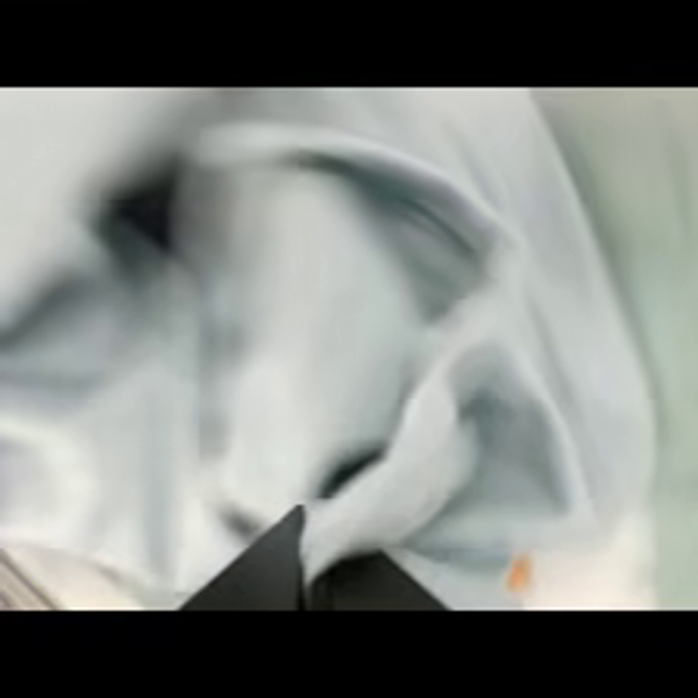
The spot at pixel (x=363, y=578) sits 5.7 in from the camera.
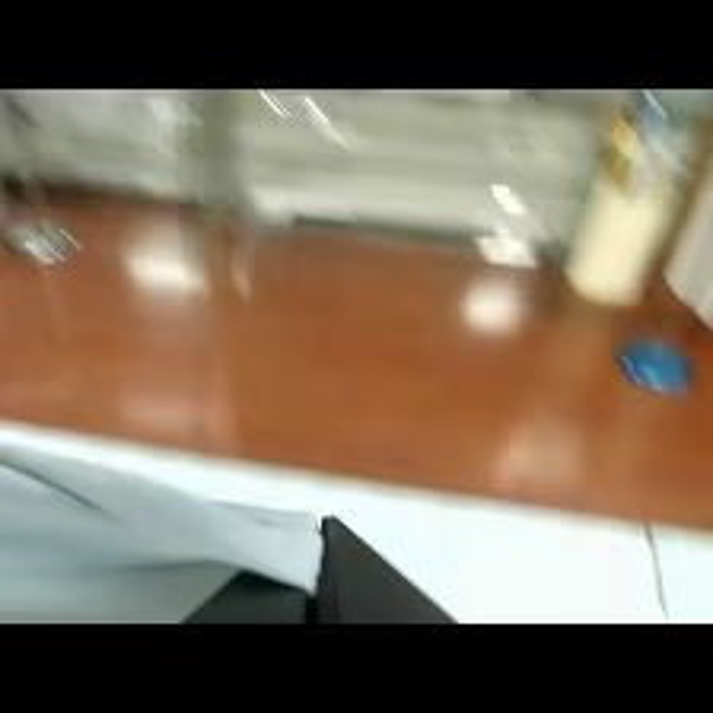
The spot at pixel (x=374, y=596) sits 5.6 in from the camera.
